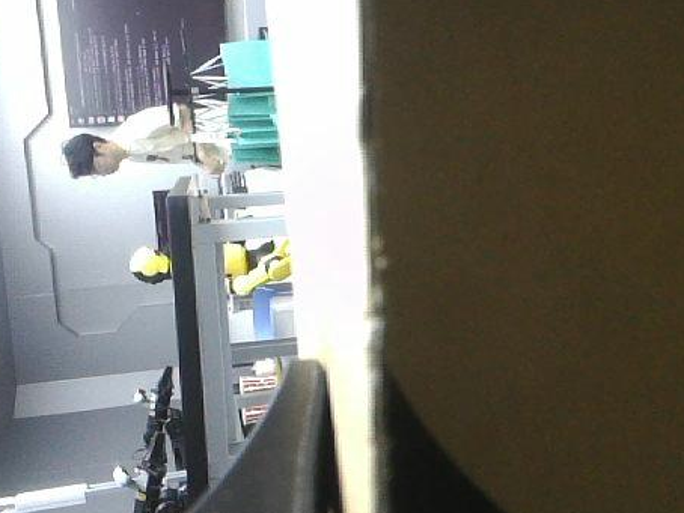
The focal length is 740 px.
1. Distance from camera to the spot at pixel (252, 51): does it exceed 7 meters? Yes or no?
No
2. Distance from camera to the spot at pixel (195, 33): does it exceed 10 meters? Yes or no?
No
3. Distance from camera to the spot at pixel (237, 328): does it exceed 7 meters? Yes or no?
No
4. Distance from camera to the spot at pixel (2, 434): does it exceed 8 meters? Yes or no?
No
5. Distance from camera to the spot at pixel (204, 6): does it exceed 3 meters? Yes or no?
Yes
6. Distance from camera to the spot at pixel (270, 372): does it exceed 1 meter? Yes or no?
Yes
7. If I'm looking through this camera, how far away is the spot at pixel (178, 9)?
Roughly 4.21 meters
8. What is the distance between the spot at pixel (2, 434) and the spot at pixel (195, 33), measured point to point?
Roughly 2.55 meters
